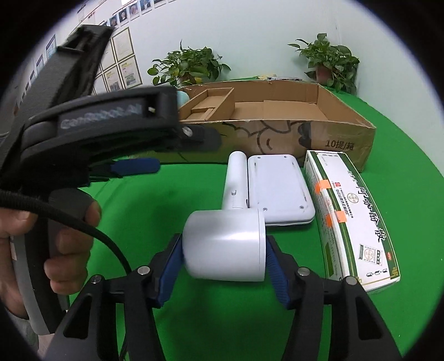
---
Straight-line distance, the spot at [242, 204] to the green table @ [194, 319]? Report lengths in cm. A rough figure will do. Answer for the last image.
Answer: Close to 11 centimetres.
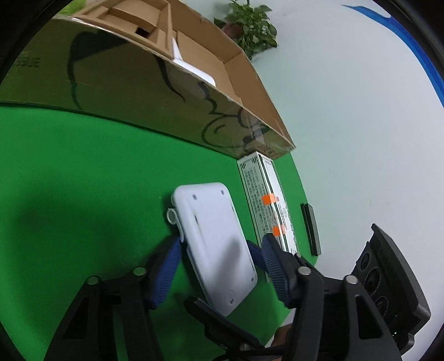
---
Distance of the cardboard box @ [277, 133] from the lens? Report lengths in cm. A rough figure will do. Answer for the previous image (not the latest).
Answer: The cardboard box @ [277, 133] sits about 21 centimetres away.
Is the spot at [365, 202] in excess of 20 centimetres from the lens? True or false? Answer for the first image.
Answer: False
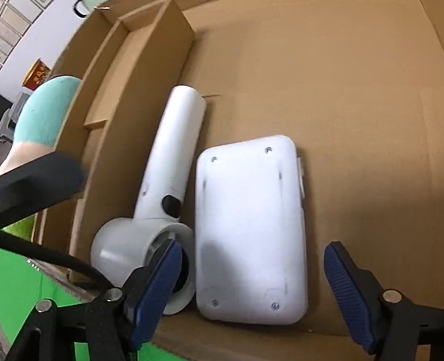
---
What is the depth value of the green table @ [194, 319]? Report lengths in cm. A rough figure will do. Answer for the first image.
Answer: Approximately 11 centimetres.
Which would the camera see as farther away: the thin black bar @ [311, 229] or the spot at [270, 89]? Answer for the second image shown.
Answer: I think the spot at [270, 89].
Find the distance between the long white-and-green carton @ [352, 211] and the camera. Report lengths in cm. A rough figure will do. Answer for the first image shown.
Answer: The depth is 12 centimetres.
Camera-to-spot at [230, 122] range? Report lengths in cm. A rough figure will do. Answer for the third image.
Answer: Somewhere near 19 centimetres.
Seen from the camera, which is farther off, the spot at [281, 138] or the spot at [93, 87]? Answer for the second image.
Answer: The spot at [281, 138] is the farther one.
